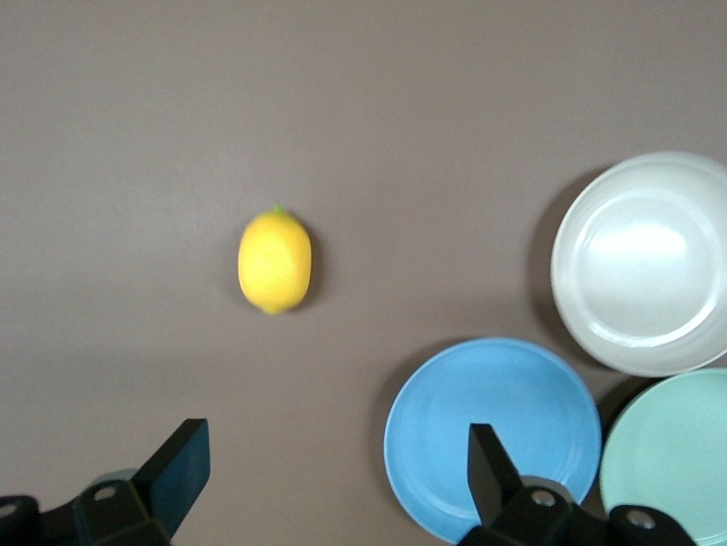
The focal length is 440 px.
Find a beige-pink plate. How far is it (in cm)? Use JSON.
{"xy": [643, 264], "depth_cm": 41.1}
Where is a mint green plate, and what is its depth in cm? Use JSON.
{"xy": [671, 455], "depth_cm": 41.8}
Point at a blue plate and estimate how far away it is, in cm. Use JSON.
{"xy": [491, 393], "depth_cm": 41.7}
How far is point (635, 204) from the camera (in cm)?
40.9
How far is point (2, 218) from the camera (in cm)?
41.5
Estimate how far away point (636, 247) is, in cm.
41.1
